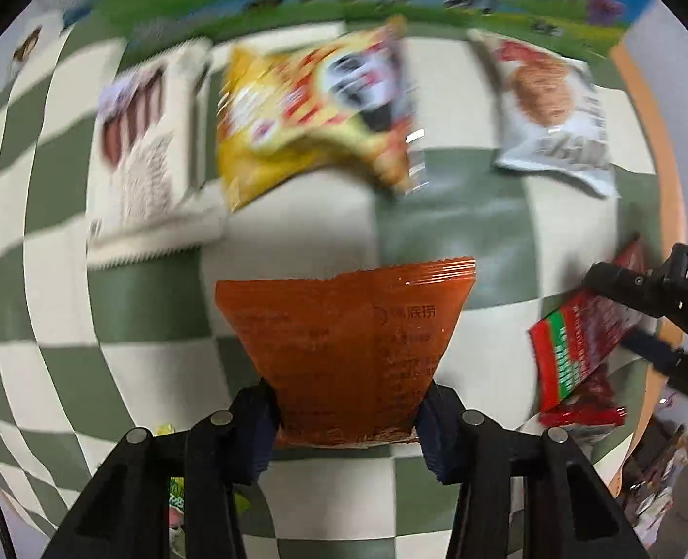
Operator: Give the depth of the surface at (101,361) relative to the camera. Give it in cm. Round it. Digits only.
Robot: 14
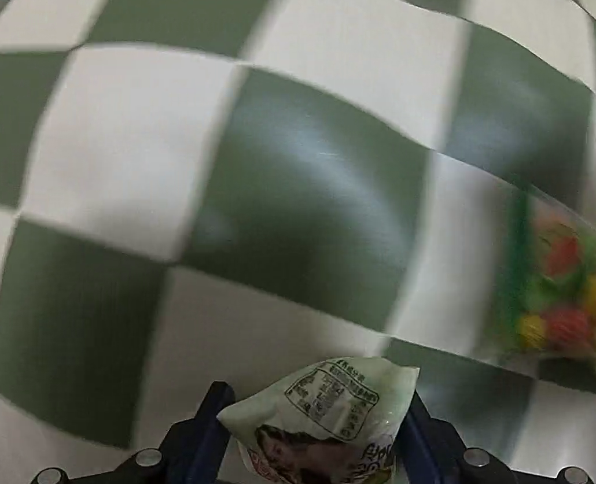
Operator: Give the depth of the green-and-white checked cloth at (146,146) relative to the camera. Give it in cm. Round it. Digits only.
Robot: 10
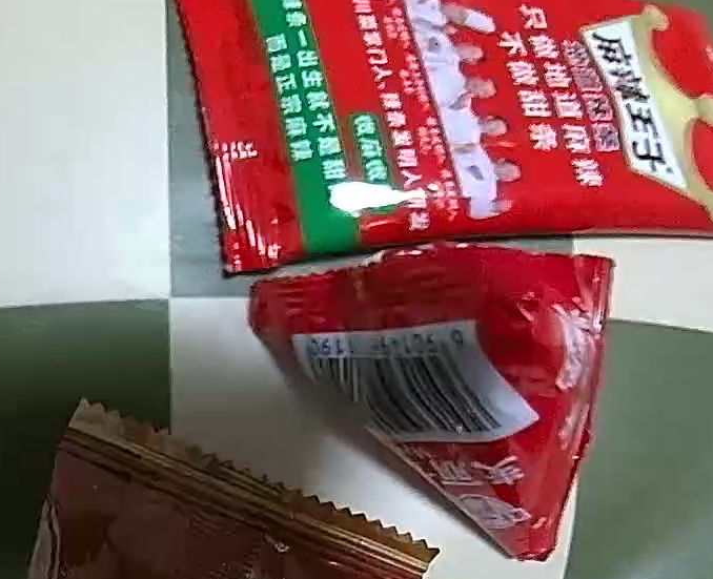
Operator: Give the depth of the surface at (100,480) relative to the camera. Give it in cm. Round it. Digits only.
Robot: 9
